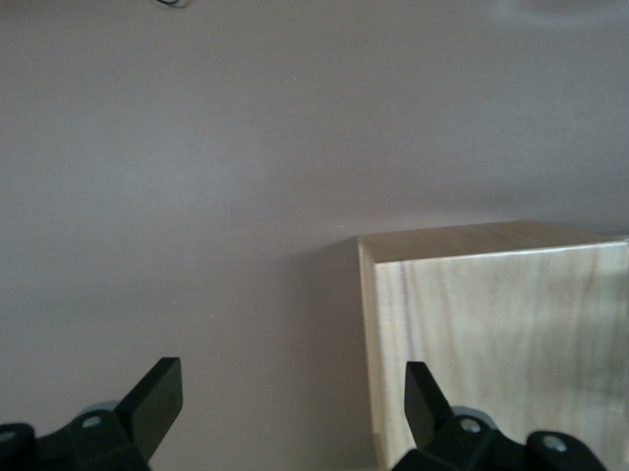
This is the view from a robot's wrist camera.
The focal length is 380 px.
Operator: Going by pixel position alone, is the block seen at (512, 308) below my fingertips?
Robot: No
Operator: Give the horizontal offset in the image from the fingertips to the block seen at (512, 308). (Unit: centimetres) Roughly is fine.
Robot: Right 21 cm
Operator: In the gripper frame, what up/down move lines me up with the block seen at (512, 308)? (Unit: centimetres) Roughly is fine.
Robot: Down 3 cm
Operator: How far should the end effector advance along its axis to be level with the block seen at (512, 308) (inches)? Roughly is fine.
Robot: 9 in
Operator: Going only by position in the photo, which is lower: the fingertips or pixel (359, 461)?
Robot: Pixel (359, 461)
